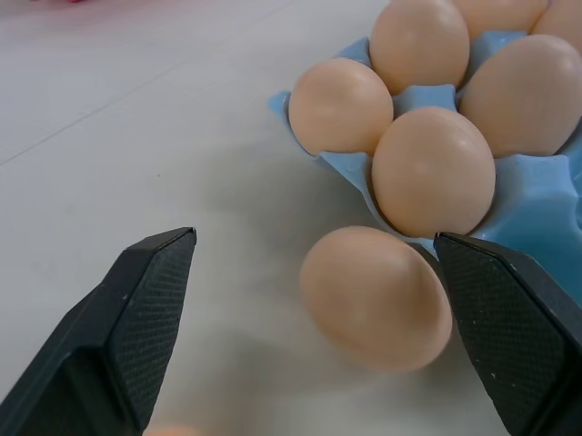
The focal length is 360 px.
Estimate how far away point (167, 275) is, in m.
0.080
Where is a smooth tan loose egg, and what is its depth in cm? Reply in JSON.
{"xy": [376, 297], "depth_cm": 9.6}
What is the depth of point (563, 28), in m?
0.140
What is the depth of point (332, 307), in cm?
10.1
